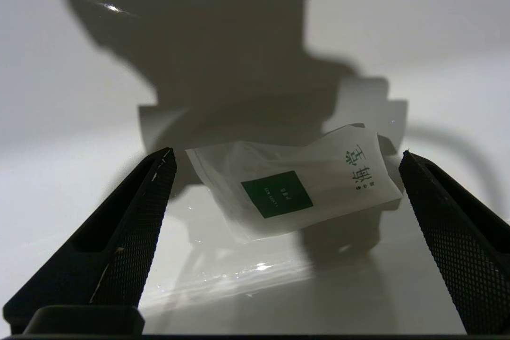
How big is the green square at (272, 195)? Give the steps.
Physical size ≈ 2.7 cm
Opposite edges: (251, 200), (303, 188)
Apparent size = √((303 - 251)² + (200 - 188)²) = 53 px
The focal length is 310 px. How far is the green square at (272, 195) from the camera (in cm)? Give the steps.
Depth = focal length × physical size / apparent size = 310 × 2.7 / 53 = 15.8 cm
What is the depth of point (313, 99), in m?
0.150
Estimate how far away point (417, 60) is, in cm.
14.6
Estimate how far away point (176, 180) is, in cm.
16.1
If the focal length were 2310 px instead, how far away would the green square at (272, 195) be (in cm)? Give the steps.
Depth = focal length × physical size / apparent size = 2310 × 2.7 / 53 = 117.7 cm
